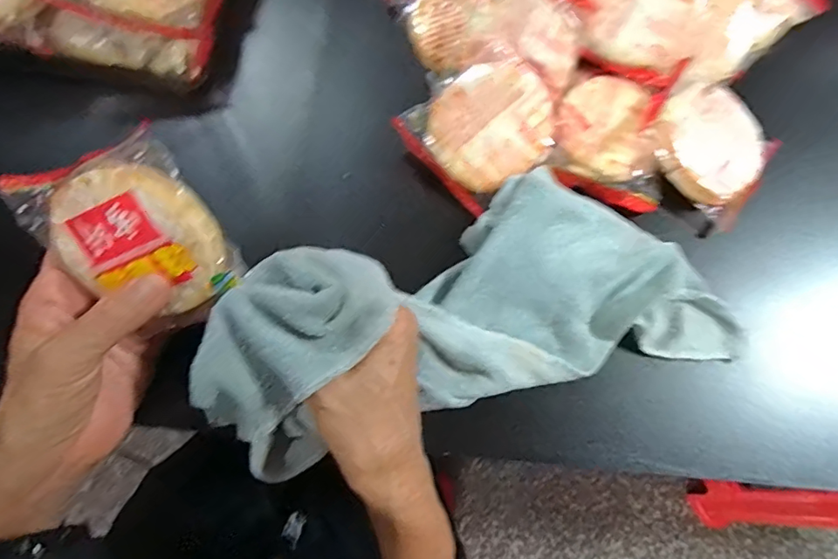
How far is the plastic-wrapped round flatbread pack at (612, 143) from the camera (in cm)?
36.4
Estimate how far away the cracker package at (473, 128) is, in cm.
34.7
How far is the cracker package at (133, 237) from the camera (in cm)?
24.8
